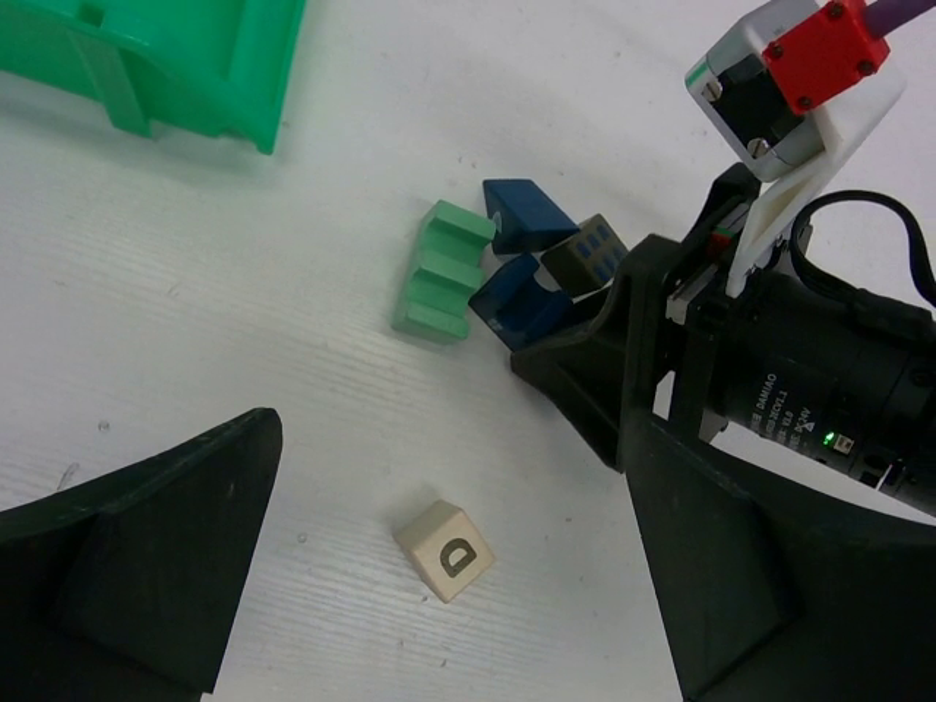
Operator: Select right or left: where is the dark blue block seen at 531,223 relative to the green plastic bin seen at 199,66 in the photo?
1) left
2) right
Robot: 2
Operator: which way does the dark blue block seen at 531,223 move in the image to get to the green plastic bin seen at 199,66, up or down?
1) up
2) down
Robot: 1
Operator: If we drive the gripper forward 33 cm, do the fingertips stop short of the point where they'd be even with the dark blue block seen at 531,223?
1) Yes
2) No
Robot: 2
